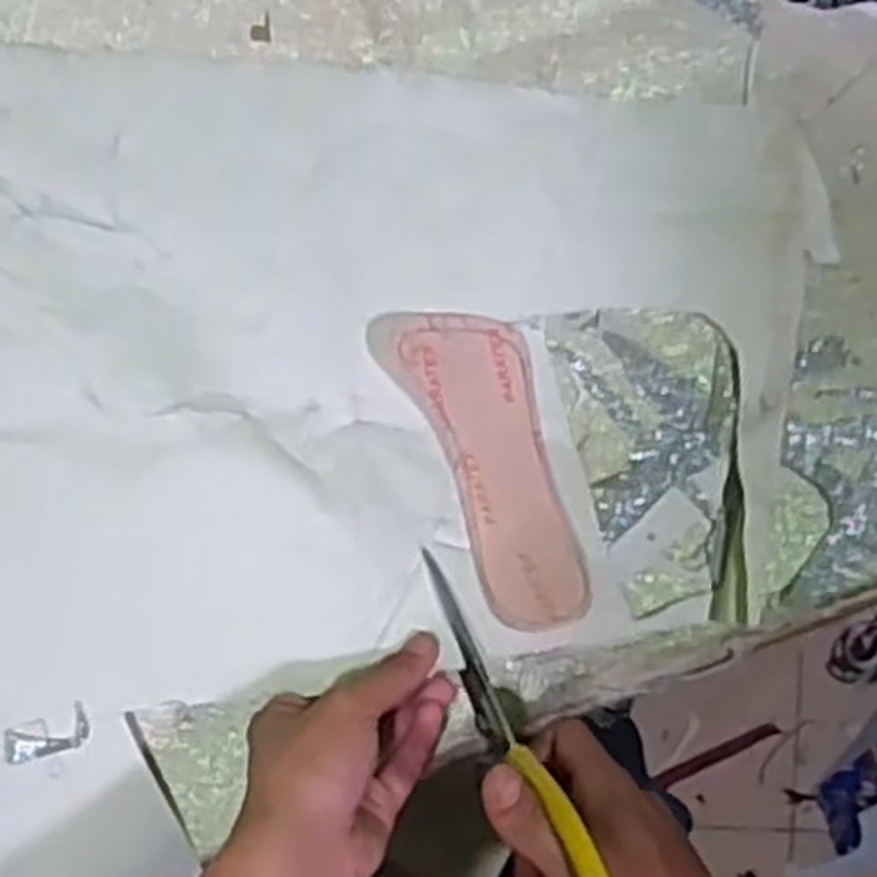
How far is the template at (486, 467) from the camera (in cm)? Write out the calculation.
Edges: (424, 313), (570, 625)
Physical size ≈ 16.8 cm
Size in the image = √((570 − 424)² + (625 − 313)²) = 344 px
Focal length ≈ 1190 px
Distance from the camera = focal length × physical size / size in the image = 1190 × 16.8 / 344 = 58.1 cm
